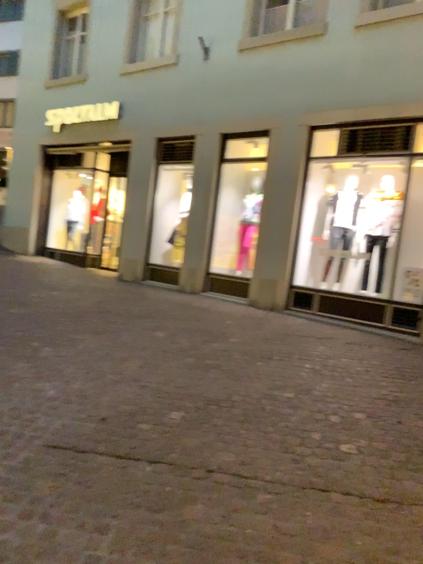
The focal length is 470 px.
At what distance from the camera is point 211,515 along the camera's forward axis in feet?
7.22

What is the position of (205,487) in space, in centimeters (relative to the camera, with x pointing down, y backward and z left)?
(108, -242, 3)

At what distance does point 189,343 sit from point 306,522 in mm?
2749

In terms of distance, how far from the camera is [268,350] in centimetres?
477

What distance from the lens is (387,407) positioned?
355cm

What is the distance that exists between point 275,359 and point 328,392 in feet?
2.65

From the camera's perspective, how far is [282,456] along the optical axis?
2787 millimetres

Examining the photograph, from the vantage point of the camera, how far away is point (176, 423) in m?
3.08

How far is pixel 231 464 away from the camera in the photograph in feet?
8.70

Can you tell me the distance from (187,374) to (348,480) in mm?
1687

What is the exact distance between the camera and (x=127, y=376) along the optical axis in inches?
149

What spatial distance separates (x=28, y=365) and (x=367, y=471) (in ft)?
8.70

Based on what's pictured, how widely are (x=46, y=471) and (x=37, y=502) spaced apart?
0.25 m

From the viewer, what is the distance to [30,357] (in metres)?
4.01

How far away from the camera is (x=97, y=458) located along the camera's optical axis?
2602 mm

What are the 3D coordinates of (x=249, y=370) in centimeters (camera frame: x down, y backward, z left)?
(83, -415, -34)

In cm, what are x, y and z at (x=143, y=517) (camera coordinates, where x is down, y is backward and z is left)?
(110, -214, 31)
